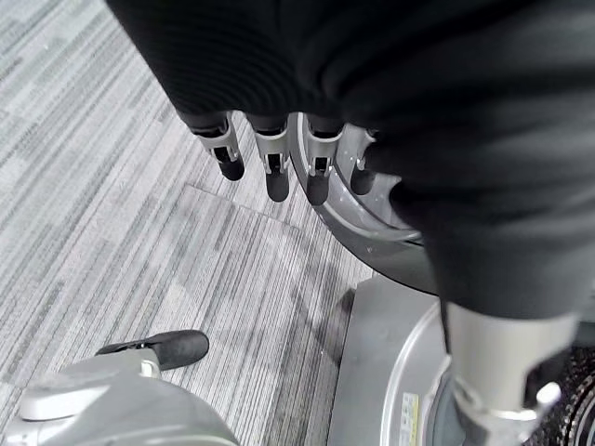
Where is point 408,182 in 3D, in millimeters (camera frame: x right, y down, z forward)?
(24, -13, 66)

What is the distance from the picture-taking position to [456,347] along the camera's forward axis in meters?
0.081

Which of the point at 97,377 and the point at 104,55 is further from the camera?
the point at 104,55

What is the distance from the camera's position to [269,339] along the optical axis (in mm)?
608

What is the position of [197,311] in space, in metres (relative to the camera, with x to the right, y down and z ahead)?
(-0.209, 0.139, 0.571)

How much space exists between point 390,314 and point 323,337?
19.5 cm

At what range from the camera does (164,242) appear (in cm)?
58.3

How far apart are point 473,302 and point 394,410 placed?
42.8 cm

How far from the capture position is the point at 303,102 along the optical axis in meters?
0.078

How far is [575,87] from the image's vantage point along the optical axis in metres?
0.043

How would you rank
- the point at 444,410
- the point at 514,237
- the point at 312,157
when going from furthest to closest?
1. the point at 444,410
2. the point at 312,157
3. the point at 514,237

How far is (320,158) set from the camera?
0.152 metres

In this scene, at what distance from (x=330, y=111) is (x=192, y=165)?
25.39 inches

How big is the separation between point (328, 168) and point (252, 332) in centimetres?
50.9

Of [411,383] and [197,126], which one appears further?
[411,383]

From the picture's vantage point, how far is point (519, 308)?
65 millimetres

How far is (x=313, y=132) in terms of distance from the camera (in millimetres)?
128

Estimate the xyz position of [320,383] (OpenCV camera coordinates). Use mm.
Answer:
(34, 304, 623)

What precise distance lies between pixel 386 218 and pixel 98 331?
513 millimetres

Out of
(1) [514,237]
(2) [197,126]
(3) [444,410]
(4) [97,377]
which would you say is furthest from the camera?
(3) [444,410]

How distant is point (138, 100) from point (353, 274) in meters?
0.639

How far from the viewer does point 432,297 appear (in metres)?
0.444
